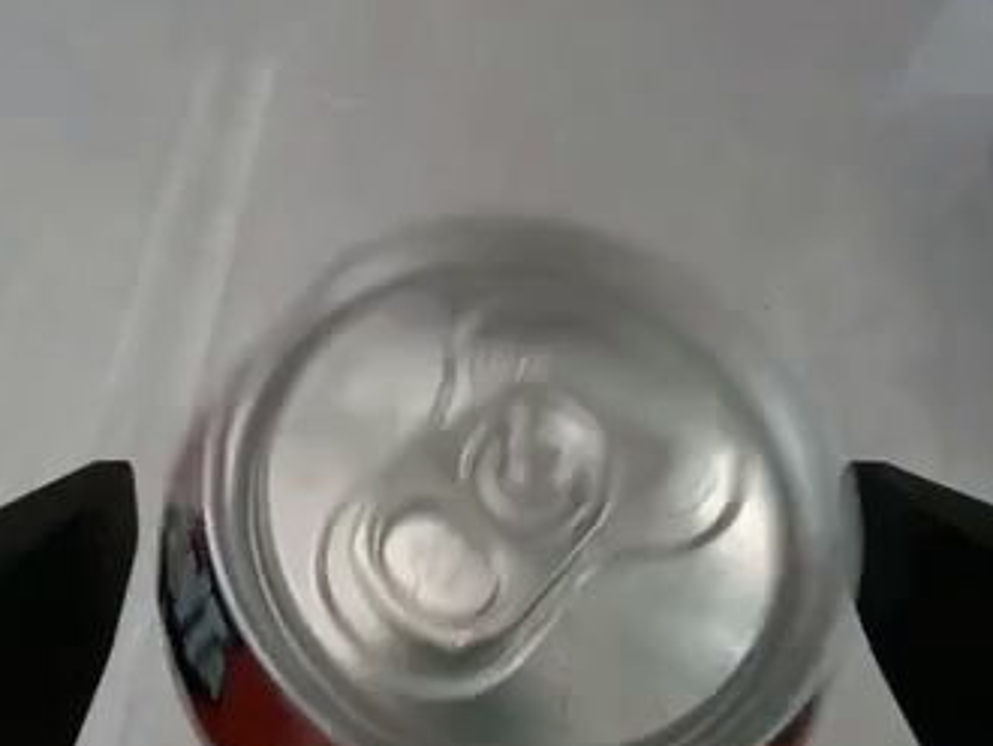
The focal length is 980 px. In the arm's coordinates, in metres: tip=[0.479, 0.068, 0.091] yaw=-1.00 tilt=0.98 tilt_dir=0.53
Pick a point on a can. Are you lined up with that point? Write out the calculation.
Can: pixel (510, 557)
Where the gripper would land if it went straight down: (477, 501)
Gap right in the picture ≈ -0.001 m
Gap up in the picture ≈ -0.016 m
Picture right, in the arm's axes = (cos(yaw), sin(yaw)) = (cos(-1.00), sin(-1.00)) = (0.540, -0.841)
Picture up, in the arm's axes = (-sin(yaw), cos(yaw)) = (0.841, 0.540)
Move = gap right × picture right + gap up × picture up = -0.001 × (0.540, -0.841) + (-0.016) × (0.841, 0.540) = (-0.014, -0.008) m
Goal = tip + move = (0.479, 0.068) + (-0.014, -0.008) = (0.465, 0.060) m
Length of the move = √((-0.014)² + (-0.008)²) = 0.016 m
Lined up (within 0.02 m)? 0.016 < 0.02, so yes
